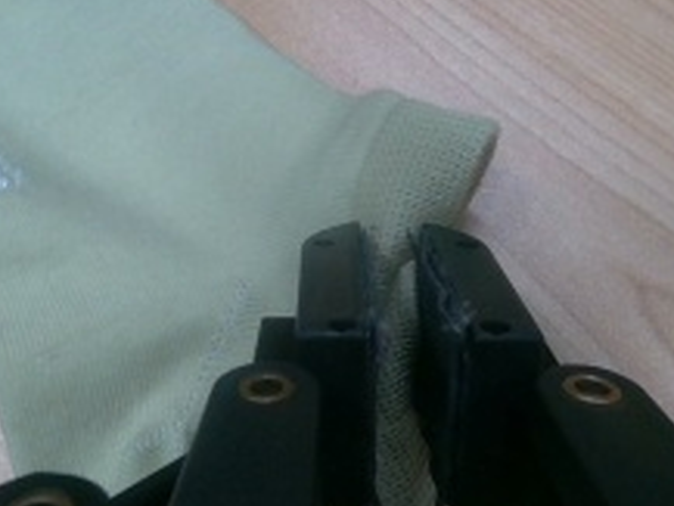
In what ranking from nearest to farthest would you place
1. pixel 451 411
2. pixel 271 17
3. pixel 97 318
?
pixel 451 411, pixel 97 318, pixel 271 17

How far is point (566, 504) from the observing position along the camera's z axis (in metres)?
0.061

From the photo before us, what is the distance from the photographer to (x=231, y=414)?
6.4 centimetres

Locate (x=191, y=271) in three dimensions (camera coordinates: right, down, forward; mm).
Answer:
(-21, 3, 98)

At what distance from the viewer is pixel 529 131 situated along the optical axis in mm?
127

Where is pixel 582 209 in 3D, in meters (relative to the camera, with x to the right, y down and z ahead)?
(0.043, -0.008, 0.120)

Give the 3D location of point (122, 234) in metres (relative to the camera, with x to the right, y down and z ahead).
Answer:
(-0.033, -0.003, 0.102)

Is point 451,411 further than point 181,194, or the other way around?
point 181,194

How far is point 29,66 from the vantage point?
0.128 metres

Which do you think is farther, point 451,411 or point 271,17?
point 271,17

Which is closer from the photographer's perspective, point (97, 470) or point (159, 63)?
point (97, 470)

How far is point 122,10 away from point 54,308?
0.242 ft

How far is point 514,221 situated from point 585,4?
5.2 centimetres

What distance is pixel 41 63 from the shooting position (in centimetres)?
13.0

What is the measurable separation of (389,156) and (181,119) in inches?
1.62

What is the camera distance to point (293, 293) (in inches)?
3.83

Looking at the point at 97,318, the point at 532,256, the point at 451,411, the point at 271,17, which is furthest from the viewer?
the point at 271,17

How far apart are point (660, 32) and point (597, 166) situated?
0.034m

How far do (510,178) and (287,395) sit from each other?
0.239ft

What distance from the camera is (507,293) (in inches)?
3.09

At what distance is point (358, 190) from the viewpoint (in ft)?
0.312

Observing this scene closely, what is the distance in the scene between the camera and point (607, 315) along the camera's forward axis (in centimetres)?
11.3

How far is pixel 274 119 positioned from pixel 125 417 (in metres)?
0.054
